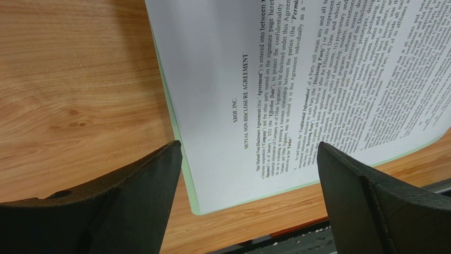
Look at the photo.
the folder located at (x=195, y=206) horizontal offset from tool tip:
5.8 cm left
forward reach from the fingertips to the files:
6.3 cm
lateral move to align with the files:
2.0 cm right
the folder depth (from camera):
27.1 cm
